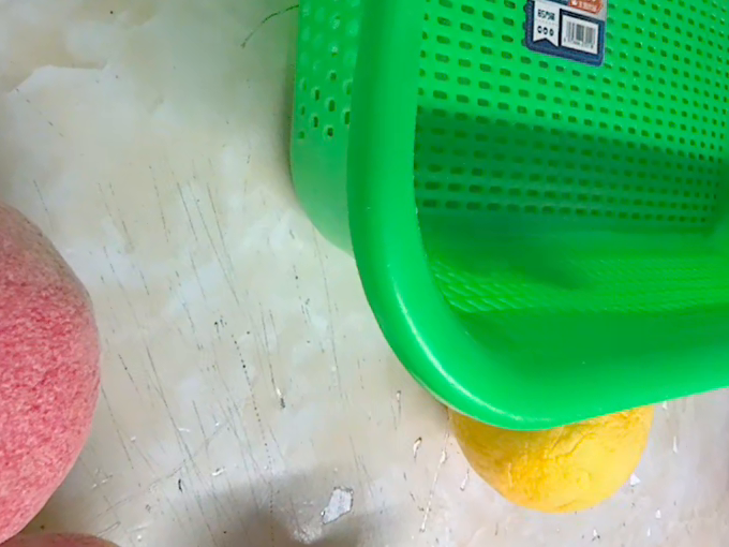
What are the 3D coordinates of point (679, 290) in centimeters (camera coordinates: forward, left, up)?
(29.7, -13.1, -0.5)

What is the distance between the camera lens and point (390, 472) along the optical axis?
0.935ft

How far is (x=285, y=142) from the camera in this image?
0.24 metres

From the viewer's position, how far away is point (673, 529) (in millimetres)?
423

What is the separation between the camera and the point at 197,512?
0.777 ft

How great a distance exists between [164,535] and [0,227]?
12.3cm

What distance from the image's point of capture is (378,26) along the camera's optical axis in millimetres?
143

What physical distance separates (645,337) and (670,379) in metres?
0.02

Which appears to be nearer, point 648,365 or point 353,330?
point 648,365

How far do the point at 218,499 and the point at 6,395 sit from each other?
0.12 m

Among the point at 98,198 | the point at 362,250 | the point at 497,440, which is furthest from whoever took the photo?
the point at 497,440

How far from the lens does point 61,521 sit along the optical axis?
0.21 metres

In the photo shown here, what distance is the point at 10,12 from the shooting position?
0.605ft

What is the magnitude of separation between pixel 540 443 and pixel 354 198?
14.1 centimetres

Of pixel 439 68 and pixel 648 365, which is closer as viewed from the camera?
pixel 648 365

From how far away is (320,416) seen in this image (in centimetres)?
26.1

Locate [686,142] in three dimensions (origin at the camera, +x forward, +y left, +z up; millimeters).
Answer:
(377, -172, 67)

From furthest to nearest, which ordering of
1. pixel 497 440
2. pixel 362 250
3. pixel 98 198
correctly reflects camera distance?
pixel 497 440, pixel 98 198, pixel 362 250

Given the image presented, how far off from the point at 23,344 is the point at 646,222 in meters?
0.31

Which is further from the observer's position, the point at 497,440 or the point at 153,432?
the point at 497,440

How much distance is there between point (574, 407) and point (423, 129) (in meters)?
0.12

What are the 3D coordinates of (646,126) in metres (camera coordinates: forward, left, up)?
(0.353, -0.142, 0.070)

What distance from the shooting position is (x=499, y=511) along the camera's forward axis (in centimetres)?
32.8
